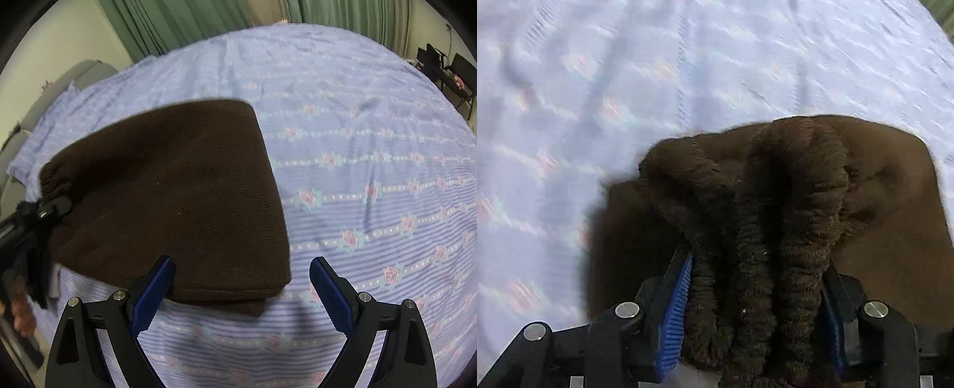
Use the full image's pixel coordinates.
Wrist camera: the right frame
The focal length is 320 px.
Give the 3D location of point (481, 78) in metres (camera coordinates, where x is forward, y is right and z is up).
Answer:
(0.212, -0.208, 0.093)

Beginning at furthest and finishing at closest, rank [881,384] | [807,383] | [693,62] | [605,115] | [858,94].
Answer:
[858,94] → [693,62] → [605,115] → [807,383] → [881,384]

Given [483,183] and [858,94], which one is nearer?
[483,183]

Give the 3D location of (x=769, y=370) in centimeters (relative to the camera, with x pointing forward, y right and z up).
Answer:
(8.9, 1.5, -5.6)

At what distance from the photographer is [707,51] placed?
0.31 metres

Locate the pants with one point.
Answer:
(891,231)

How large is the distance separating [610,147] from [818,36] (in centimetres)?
34.1

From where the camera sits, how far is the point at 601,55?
0.26m

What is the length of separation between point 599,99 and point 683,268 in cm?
19.6

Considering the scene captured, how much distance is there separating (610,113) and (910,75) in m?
0.52

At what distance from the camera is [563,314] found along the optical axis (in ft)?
0.58

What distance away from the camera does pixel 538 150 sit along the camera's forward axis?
212mm

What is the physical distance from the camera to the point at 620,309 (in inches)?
3.13

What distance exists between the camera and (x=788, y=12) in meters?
0.40

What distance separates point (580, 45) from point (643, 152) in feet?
0.42

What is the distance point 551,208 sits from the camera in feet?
0.66

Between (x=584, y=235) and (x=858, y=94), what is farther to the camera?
(x=858, y=94)

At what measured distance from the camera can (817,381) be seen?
8.4cm
